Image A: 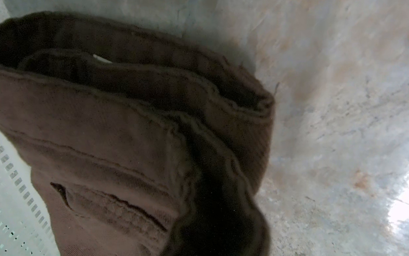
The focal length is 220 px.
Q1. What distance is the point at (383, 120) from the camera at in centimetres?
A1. 7.7 centimetres

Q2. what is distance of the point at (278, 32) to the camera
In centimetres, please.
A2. 7.6 centimetres

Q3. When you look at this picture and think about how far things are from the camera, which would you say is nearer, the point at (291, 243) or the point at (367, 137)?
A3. the point at (367, 137)

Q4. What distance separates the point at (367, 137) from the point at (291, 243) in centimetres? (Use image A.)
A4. 7.9 centimetres

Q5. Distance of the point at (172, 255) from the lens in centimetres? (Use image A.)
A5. 6.9 centimetres

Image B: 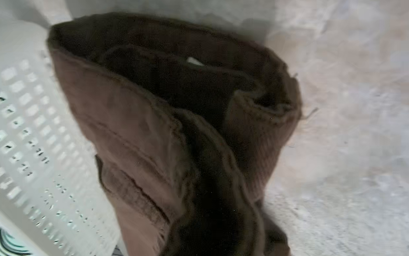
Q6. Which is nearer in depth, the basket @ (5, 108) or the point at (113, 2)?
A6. the point at (113, 2)

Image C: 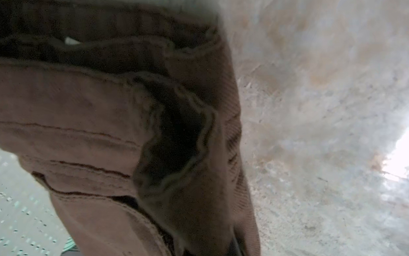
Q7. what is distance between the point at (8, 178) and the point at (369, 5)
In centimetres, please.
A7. 30.6 centimetres

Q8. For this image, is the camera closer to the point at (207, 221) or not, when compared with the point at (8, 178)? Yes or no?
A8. yes

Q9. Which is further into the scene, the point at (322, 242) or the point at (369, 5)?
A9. the point at (322, 242)

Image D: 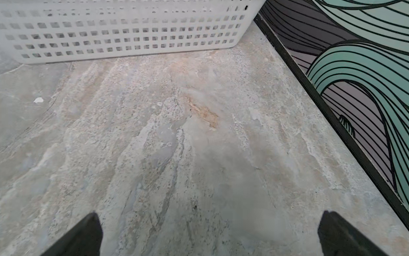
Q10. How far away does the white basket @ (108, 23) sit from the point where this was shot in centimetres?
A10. 21.6 centimetres

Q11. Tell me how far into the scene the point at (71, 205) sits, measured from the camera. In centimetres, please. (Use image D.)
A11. 18.6 centimetres

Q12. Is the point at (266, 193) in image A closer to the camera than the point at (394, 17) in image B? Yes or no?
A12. no

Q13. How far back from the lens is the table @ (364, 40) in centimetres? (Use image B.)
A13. 8.1 centimetres

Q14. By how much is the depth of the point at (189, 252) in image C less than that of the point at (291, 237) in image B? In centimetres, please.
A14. 11.1 centimetres

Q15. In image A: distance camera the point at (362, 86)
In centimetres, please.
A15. 7.4 centimetres

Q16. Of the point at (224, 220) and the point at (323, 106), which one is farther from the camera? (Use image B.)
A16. the point at (323, 106)

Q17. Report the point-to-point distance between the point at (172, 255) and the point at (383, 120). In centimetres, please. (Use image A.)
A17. 8.2 centimetres

